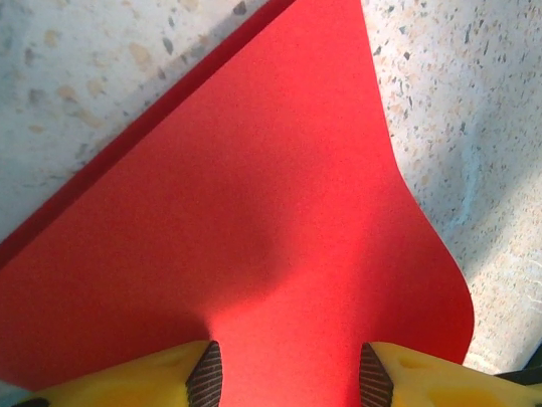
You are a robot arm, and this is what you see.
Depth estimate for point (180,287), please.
0.082 m
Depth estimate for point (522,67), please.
0.164 m
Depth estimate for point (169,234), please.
0.077 m
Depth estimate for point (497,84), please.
0.152 m
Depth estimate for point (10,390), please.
0.066 m
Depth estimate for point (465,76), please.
0.134 m
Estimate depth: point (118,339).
0.076 m
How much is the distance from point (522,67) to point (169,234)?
0.167 m
